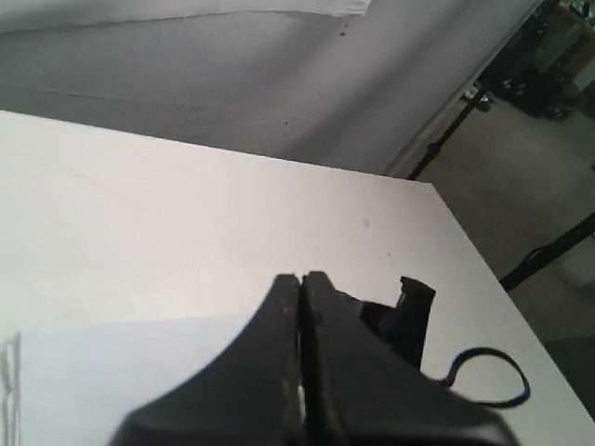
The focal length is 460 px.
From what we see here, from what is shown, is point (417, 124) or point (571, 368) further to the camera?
point (571, 368)

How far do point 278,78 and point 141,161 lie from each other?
1.650 feet

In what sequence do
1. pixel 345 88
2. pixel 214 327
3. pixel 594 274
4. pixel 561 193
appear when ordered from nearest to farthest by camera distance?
pixel 214 327
pixel 345 88
pixel 594 274
pixel 561 193

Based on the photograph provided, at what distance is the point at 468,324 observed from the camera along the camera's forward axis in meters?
0.772

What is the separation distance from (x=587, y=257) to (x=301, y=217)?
3.011 meters

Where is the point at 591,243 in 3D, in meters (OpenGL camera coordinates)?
(1.919, -0.270, -3.001)

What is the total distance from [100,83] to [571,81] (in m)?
5.463

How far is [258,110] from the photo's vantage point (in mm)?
1116

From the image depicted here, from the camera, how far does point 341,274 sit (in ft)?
2.285

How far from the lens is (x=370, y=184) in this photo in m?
0.933

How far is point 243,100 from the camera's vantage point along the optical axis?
42.29 inches

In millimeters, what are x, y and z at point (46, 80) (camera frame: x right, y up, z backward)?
(-462, 226, -856)

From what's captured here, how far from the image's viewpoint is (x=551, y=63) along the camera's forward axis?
5.082 metres

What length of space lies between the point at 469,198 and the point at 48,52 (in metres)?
2.886

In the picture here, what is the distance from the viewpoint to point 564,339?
2.545 meters

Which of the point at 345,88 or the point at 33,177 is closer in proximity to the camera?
the point at 33,177

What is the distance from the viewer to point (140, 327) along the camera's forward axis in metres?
0.476

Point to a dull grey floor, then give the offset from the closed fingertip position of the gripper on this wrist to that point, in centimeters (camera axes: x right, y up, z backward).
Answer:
(483, 177), offset (144.9, 22.8, -343.3)
